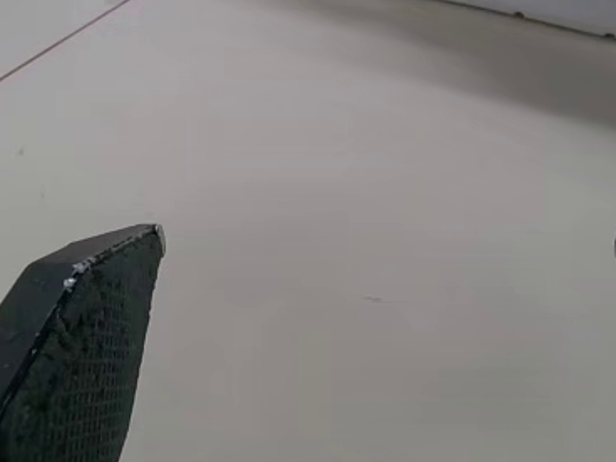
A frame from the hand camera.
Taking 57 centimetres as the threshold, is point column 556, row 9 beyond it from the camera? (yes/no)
No.
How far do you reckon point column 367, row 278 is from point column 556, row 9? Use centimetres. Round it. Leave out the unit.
19
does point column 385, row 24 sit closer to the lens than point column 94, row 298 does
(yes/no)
No.
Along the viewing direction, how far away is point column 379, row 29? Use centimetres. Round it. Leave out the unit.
30
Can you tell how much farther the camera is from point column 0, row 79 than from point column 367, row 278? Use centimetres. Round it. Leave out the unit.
9
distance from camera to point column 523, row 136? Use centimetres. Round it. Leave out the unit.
24
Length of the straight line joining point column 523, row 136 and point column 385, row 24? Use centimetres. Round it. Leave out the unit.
10
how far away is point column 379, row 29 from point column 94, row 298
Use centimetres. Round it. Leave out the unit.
26
